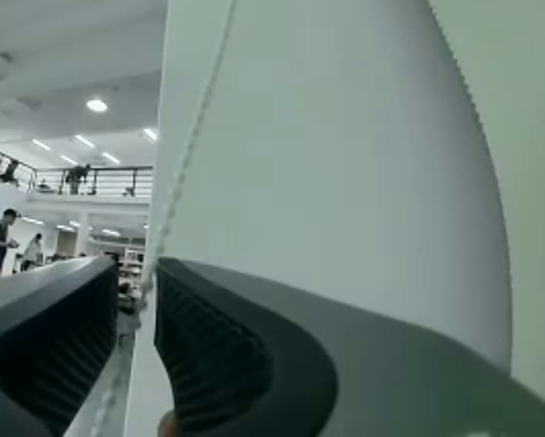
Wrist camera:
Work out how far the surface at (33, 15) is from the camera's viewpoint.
approximately 108.3cm
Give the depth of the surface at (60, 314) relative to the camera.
approximately 7.0cm
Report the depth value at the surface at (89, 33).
approximately 133.1cm
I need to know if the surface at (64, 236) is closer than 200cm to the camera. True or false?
false
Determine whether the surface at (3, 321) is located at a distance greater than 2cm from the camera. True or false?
true
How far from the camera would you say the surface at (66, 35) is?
approximately 130.4cm
